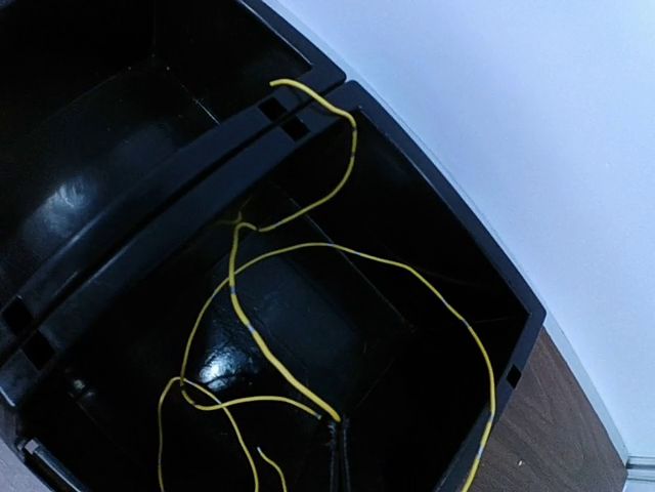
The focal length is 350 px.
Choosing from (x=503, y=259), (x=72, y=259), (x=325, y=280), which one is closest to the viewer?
(x=72, y=259)

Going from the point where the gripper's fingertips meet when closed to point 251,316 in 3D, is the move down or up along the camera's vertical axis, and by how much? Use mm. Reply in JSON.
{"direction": "up", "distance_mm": 22}

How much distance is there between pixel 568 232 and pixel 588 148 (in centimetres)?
6.8

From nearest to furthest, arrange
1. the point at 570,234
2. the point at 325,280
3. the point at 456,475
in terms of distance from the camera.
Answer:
1. the point at 456,475
2. the point at 325,280
3. the point at 570,234

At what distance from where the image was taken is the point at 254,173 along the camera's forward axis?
0.289 feet

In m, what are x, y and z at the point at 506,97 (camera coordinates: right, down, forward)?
(0.108, -0.091, 0.185)

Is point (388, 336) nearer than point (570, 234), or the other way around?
point (388, 336)

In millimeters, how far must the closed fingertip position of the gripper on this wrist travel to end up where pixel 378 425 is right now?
50

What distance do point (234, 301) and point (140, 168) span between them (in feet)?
0.262

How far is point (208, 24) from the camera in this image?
0.399 ft

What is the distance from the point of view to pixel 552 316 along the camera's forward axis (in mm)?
256

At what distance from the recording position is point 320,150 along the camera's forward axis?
0.126 meters

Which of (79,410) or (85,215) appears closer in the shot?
(79,410)

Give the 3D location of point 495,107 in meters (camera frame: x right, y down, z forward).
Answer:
(0.105, -0.088, 0.194)

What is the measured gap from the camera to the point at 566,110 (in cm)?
16.2

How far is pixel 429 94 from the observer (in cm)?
22.1

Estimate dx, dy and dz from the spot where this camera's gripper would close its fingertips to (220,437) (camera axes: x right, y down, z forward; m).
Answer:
(-0.051, 0.031, 0.040)

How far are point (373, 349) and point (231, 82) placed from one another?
5.75 inches

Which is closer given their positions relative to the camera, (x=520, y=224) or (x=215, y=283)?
(x=215, y=283)

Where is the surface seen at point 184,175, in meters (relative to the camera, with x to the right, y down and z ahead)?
(-0.037, -0.017, 0.081)

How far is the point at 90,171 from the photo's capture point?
0.138 metres

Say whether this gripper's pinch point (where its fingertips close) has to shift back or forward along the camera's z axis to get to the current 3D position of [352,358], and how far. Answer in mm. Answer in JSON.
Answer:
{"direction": "forward", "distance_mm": 75}

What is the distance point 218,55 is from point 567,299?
30.0 centimetres

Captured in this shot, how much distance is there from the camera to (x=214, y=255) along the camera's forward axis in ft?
0.450

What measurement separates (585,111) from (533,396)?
0.204m

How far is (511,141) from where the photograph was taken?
0.202 m

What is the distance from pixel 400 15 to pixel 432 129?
3.37 inches
